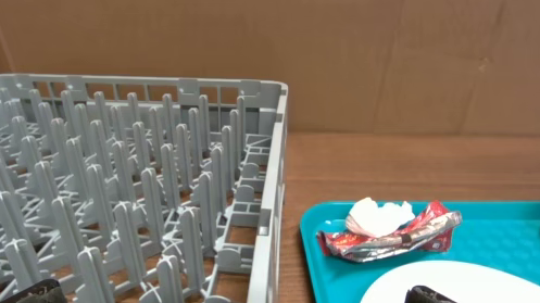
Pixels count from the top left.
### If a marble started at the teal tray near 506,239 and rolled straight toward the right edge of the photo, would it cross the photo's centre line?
No

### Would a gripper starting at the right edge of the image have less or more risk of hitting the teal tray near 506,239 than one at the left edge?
More

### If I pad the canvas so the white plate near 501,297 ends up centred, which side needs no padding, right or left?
Left

